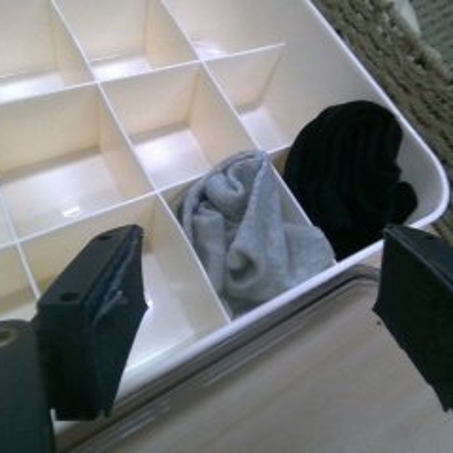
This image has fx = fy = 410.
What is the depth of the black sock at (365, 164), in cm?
18.9
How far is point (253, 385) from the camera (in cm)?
19.6
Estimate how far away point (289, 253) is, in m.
0.177
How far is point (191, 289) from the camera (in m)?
0.179
